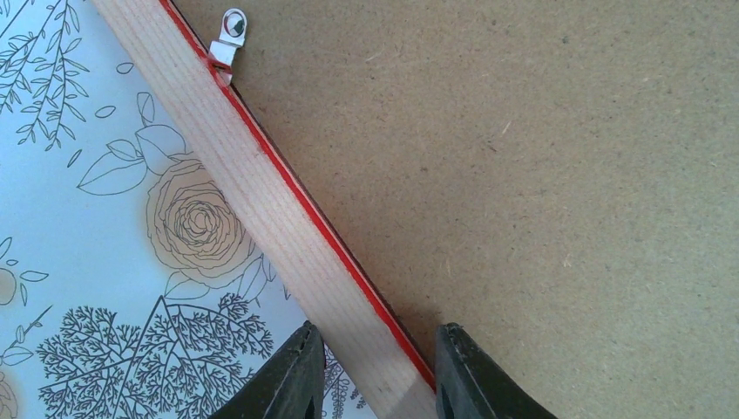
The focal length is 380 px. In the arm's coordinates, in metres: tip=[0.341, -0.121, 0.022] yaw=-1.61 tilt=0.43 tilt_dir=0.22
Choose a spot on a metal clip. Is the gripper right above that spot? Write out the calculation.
Metal clip: at (224, 47)
Going straight down, the gripper lands at: (380, 337)
Offset right in the image ≈ -0.047 m
Offset up in the image ≈ 0.082 m
Image right, in the arm's axes = (cos(yaw), sin(yaw)) = (cos(-1.61), sin(-1.61)) = (-0.039, -0.999)
Image up, in the arm's axes = (-sin(yaw), cos(yaw)) = (0.999, -0.039)
Move = offset right * image right + offset up * image up = -0.047 * (-0.039, -0.999) + 0.082 * (0.999, -0.039) = (0.084, 0.044) m
Target = tip + move = (0.341, -0.121) + (0.084, 0.044) = (0.425, -0.077) m
Distance to move = sqrt(0.084^2 + 0.044^2) = 0.095 m
Lined up (within 0.02 m)? 0.095 >= 0.02, so no
